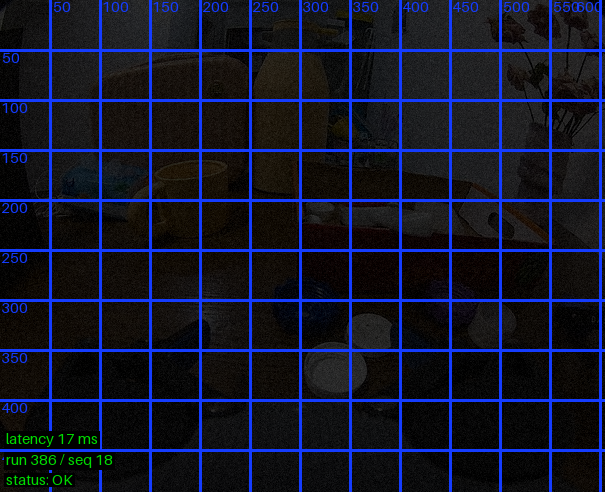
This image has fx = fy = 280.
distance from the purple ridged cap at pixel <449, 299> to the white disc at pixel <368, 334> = 9.6 cm
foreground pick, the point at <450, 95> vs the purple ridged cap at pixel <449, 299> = the purple ridged cap at pixel <449, 299>
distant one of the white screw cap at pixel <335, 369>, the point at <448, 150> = the point at <448, 150>
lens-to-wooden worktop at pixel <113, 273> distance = 25.9 cm
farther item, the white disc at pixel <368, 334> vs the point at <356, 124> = the point at <356, 124>
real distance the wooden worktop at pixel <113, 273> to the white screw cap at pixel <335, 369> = 24.9 cm
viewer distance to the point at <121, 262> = 27.8 cm
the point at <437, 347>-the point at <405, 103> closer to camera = the point at <437, 347>
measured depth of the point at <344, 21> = 221.5 cm
